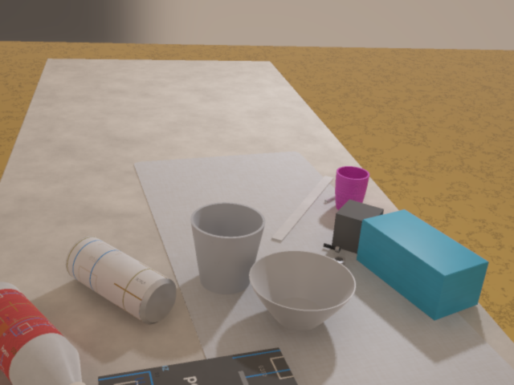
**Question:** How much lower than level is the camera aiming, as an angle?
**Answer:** 26 deg

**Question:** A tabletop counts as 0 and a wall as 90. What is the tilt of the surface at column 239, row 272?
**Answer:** 81 deg

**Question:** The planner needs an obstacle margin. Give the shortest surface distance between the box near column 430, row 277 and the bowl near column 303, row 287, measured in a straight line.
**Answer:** 7.9 centimetres

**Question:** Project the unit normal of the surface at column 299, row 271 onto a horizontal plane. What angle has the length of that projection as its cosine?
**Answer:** 33 deg

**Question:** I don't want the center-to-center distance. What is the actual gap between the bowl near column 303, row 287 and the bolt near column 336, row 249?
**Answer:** 10.5 centimetres

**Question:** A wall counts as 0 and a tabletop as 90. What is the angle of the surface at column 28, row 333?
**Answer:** 82 deg

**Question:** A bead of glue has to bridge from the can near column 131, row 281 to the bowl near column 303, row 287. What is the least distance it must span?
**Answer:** 8.1 centimetres

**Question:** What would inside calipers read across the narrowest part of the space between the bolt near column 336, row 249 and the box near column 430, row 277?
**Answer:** 2.5 centimetres

